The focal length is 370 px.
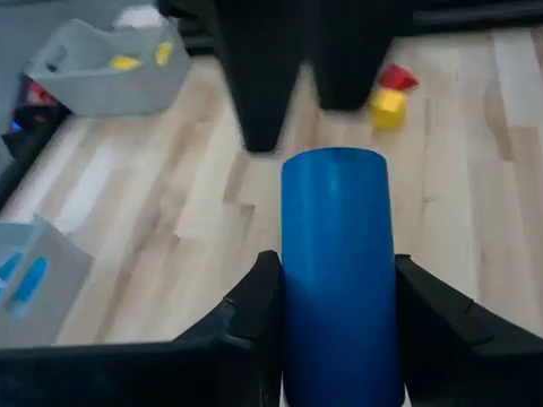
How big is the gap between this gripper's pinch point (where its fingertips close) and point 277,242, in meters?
0.27

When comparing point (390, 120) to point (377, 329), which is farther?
point (390, 120)

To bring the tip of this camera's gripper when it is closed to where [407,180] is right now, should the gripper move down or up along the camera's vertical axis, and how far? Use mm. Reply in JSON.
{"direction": "up", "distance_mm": 44}

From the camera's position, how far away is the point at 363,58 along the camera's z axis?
74mm

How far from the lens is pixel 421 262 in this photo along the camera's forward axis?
0.32 metres

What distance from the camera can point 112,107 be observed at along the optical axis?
0.56m

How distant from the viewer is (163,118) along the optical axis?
544mm

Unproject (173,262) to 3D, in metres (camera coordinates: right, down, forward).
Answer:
(-0.102, 0.063, 0.398)

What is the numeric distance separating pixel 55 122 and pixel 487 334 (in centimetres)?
66.8

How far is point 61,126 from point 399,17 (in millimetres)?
642

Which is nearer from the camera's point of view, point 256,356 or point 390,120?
point 256,356

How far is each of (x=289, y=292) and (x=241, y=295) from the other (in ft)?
0.04

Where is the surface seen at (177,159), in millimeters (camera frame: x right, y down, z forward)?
(-120, -56, 487)

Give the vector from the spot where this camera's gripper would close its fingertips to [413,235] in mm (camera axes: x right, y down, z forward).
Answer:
(114, 10, 227)

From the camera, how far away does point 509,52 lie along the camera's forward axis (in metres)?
0.43

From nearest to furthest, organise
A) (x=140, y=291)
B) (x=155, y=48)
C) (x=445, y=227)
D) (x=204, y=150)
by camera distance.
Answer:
(x=445, y=227) < (x=140, y=291) < (x=204, y=150) < (x=155, y=48)

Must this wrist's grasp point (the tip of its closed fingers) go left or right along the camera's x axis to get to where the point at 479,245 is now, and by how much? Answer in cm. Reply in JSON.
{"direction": "right", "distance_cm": 16.5}

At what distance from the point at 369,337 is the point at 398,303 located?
0.02 meters

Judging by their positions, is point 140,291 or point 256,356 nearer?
point 256,356

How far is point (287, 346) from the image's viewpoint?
0.08m

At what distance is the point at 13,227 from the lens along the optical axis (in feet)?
1.39

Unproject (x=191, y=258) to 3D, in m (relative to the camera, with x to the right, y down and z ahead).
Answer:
(-0.083, 0.058, 0.395)

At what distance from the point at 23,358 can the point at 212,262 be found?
35.1 cm

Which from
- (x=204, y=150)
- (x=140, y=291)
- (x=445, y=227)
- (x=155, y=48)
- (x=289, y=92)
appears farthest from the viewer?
(x=155, y=48)

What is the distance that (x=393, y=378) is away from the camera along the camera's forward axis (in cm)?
7.6

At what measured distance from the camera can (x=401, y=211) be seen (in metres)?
0.35

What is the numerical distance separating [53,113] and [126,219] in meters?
0.26
